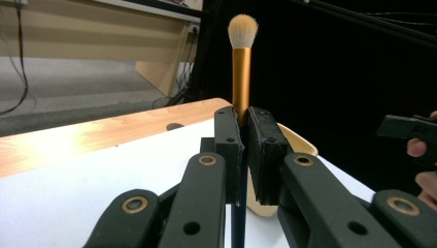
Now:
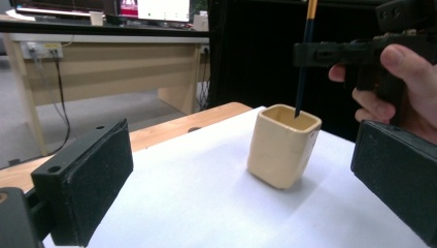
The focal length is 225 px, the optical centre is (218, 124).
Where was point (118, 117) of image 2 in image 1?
[87, 83]
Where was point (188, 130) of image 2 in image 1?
[166, 126]
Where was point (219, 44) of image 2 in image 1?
[209, 28]
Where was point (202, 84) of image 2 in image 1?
[185, 64]
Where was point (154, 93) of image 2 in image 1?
[131, 65]
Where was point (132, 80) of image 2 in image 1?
[109, 47]
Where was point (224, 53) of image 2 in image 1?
[214, 38]
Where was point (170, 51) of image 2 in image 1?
[156, 23]
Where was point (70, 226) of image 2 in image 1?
on the gripper
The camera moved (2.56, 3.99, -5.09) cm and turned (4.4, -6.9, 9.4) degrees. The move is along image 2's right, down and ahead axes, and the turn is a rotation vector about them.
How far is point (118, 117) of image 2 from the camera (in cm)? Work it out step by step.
Same point in image 1: (87, 83)
Lens distortion: small
Without the rotation = (87, 83) rotated by (-4.4, 6.9, -9.4) degrees = (119, 121)
Parallax in y = 121 − 117 = 4 px, too small to triangulate
Depth by eye ≈ 200.0 cm
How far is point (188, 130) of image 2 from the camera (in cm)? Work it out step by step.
Same point in image 1: (166, 126)
Lens distortion: small
Without the rotation = (166, 126) rotated by (-4.4, 6.9, -9.4) degrees = (196, 149)
Parallax in y = 149 − 130 = 19 px
Pixels from centre = 149 − 124 = 25 px
Depth = (focal length × move down − pixels from centre × move ahead) / parallax = (225 × 3.99 − 25 × (-5.09)) / 19 = (897.75 − (-127.25)) / 19 = 1025 / 19 = 53.9 cm
